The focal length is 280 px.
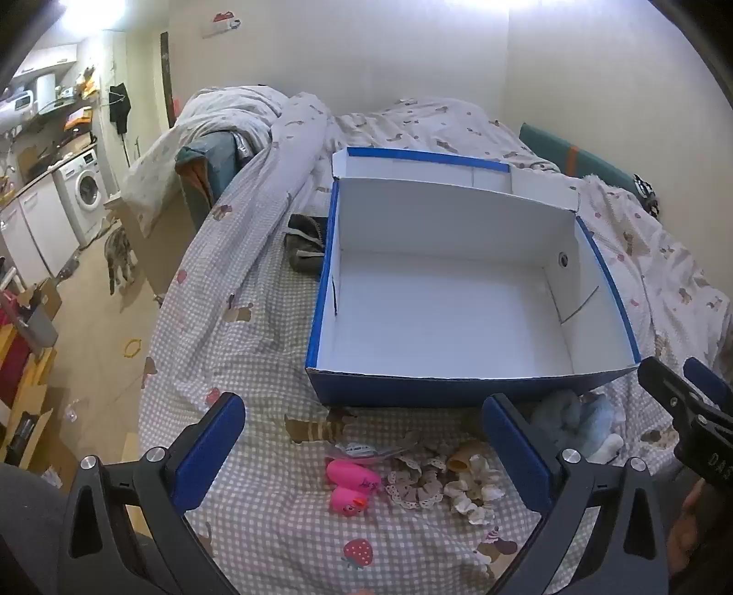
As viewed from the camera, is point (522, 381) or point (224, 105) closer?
point (522, 381)

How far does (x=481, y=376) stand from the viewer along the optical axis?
30.1cm

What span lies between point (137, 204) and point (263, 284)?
1.814ft

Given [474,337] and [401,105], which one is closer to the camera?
[474,337]

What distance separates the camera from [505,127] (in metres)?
1.090

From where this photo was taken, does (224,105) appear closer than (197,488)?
No

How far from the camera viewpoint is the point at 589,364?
272 millimetres

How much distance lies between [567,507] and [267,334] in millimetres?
346

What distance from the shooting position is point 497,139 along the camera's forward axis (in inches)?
41.28

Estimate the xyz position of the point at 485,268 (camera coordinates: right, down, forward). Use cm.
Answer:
(18.1, -6.3, 38.8)

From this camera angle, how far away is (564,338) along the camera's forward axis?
32.8cm

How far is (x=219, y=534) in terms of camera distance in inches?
6.16

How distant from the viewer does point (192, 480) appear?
0.060 metres

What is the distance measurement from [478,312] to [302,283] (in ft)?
0.824

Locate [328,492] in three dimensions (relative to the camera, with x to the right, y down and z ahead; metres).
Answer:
(-0.030, 0.157, 0.208)

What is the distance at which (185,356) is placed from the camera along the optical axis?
0.302 meters

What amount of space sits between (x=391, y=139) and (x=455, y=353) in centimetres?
101.5
